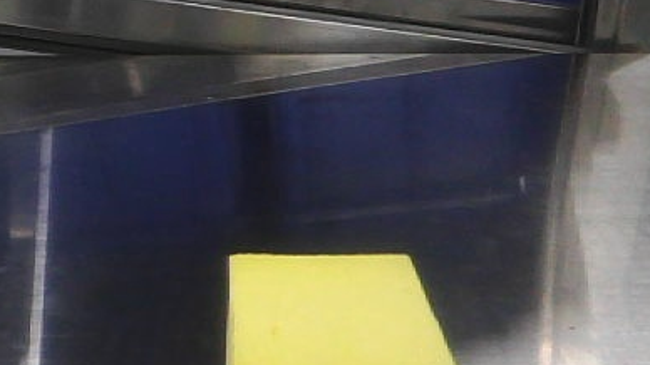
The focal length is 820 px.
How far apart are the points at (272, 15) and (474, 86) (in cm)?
21.0
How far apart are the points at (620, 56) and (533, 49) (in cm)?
7.1
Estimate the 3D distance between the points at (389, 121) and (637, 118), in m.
0.210
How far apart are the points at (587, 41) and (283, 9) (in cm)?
25.7
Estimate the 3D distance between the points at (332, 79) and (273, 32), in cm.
8.7
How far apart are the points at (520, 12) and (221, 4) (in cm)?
26.2
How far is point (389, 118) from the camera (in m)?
0.786
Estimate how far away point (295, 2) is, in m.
0.722
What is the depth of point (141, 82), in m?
0.711
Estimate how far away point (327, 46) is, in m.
0.690
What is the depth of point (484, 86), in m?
0.776
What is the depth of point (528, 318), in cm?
33.3
